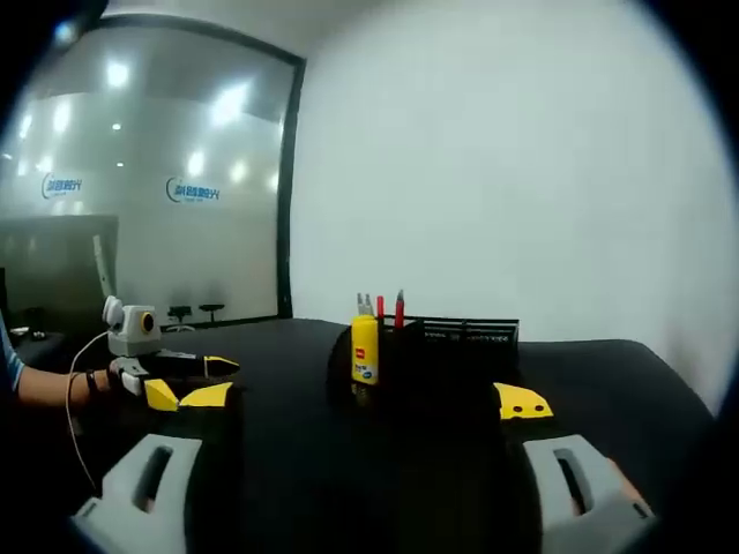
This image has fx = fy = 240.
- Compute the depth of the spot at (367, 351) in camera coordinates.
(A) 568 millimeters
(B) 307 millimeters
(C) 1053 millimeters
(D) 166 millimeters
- B
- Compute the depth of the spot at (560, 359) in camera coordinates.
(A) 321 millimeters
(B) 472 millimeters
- A
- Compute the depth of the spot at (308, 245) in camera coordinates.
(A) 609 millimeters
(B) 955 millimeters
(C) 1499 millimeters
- B
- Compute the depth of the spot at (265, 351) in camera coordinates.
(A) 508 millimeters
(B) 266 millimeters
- A
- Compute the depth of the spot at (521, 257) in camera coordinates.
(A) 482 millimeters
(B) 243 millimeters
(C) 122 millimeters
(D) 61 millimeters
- A
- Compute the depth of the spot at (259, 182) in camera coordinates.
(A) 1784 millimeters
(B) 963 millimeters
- B
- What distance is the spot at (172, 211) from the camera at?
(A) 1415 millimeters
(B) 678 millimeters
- B
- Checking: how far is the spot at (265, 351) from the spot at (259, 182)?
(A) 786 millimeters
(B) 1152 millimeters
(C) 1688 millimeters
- A
